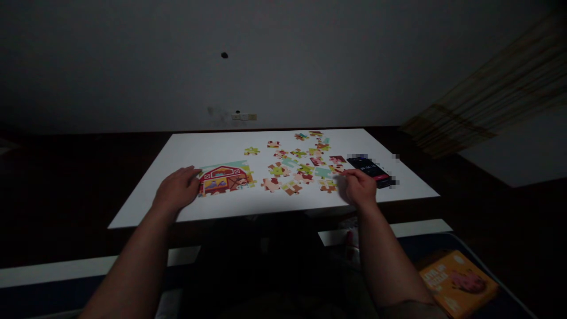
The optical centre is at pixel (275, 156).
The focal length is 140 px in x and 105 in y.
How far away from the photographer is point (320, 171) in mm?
461

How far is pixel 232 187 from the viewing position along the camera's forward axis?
1.336 feet

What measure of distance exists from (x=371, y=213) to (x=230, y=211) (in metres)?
0.337

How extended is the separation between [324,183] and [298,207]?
13.2cm

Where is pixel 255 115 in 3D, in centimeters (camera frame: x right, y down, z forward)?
(-19.7, -55.4, 138.0)

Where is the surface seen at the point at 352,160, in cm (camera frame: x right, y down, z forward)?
(28.7, 1.5, 50.3)

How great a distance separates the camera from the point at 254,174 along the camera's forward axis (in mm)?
444

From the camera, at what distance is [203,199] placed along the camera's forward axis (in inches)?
14.77

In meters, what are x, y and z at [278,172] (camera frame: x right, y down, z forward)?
(0.014, 0.066, 0.452)

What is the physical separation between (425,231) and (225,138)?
1.045 metres

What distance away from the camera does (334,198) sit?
39.4cm

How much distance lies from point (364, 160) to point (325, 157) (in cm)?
14.1

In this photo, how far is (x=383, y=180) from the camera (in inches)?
17.21

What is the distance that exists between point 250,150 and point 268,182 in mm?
189

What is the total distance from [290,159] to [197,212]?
343 millimetres

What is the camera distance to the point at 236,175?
0.439 meters

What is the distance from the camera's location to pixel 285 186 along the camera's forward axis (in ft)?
1.356

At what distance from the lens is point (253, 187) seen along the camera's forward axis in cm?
41.0
